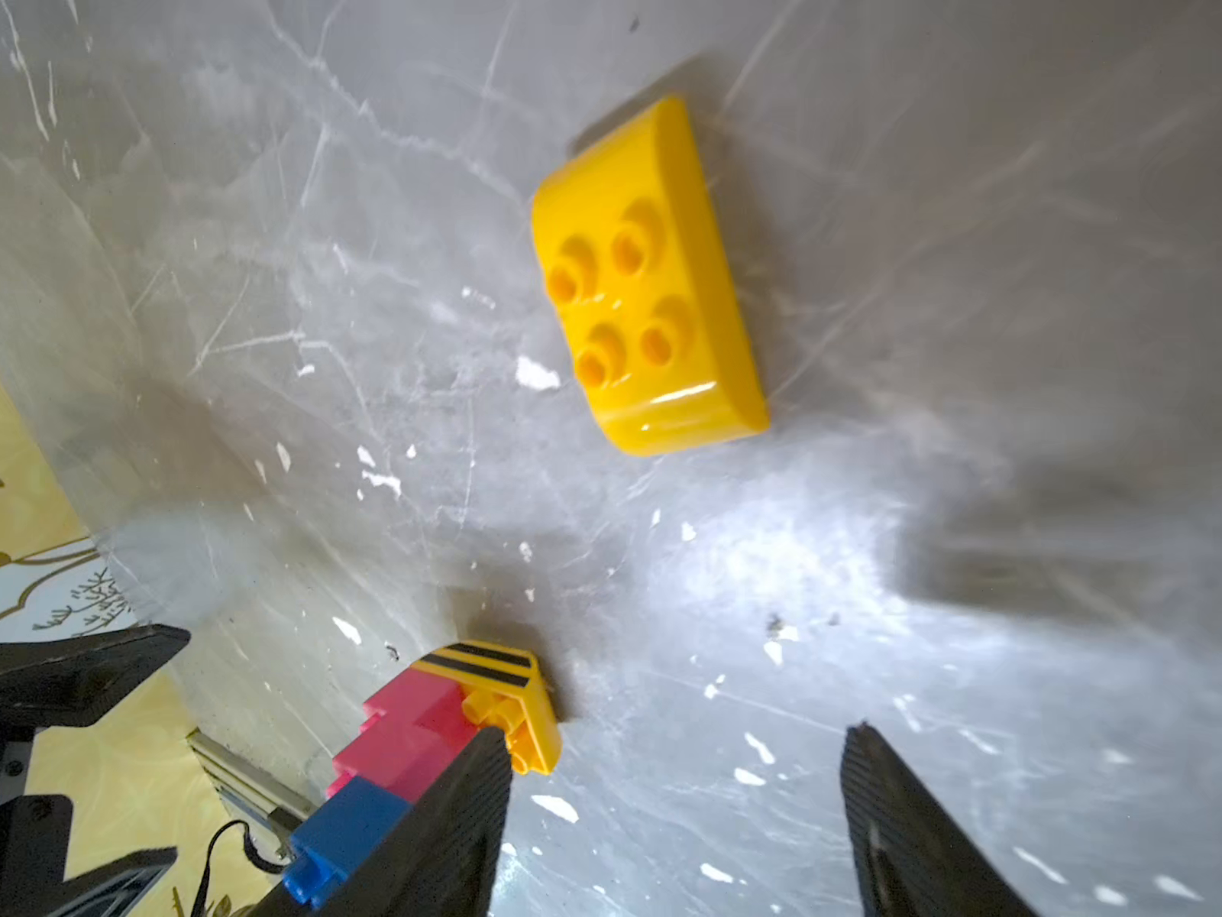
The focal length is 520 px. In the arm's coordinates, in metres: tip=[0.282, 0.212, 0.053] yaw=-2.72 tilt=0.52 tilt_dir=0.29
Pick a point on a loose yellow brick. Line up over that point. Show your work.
Loose yellow brick: pixel (651, 277)
Going straight down, the gripper lands at: (762, 598)
Offset right in the picture: about -0.020 m
Offset up in the picture: about 0.075 m
Picture right, in the arm's axes = (cos(yaw), sin(yaw)) = (cos(-2.72), sin(-2.72)) = (-0.912, -0.409)
Picture up, in the arm's axes = (-sin(yaw), cos(yaw)) = (0.409, -0.912)
Move = offset right * picture right + offset up * picture up = -0.020 * (-0.912, -0.409) + 0.075 * (0.409, -0.912) = (0.049, -0.060) m
Goal = tip + move = (0.282, 0.212) + (0.049, -0.060) = (0.331, 0.152) m
Length of the move = sqrt(0.049^2 + (-0.060)^2) = 0.077 m
Lined up before the move (within 0.02 m)? 0.077 >= 0.02, so no
